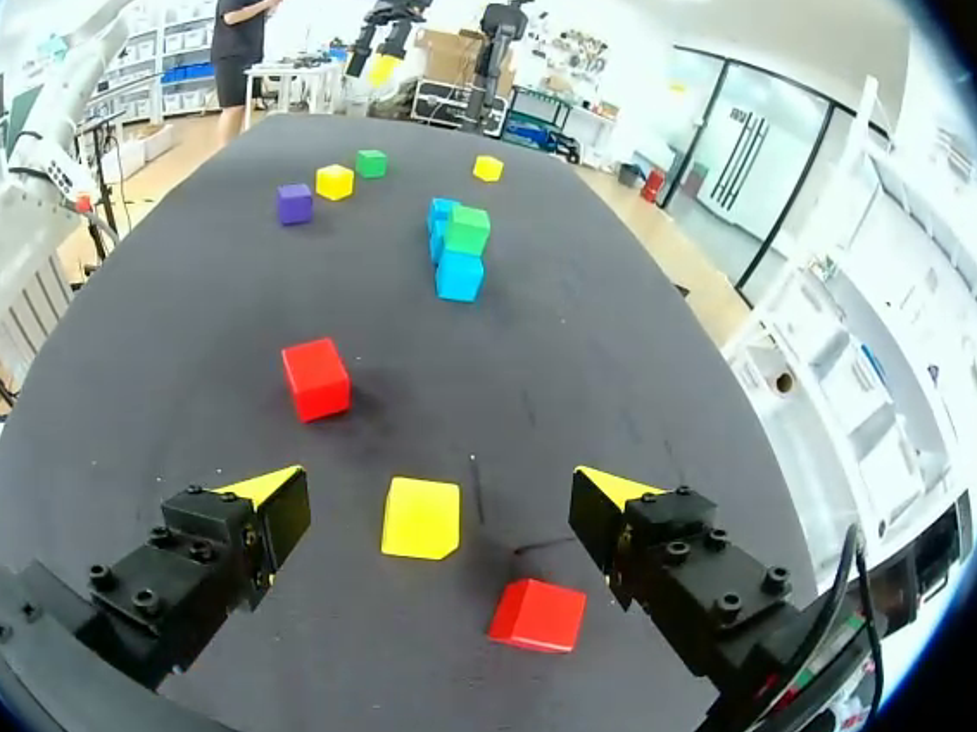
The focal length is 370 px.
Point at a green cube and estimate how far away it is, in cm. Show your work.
Location: (470, 227)
Edges: (448, 226), (488, 234)
Span in pixels = sqrt((488 - 448)^2 + (234 - 226)^2) = 41 px
Real span ≈ 3.2 cm
Depth = focal length * real span / span in pixels = 370 * 3.2 / 41 = 28.9 cm
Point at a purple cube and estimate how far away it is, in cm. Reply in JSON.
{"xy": [294, 197], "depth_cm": 30.0}
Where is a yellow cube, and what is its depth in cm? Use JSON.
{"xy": [420, 508], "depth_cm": 14.2}
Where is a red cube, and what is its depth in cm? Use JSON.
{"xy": [316, 375], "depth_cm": 17.6}
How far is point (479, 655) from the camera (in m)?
0.123
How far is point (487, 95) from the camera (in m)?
2.217
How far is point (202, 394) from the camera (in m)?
0.179
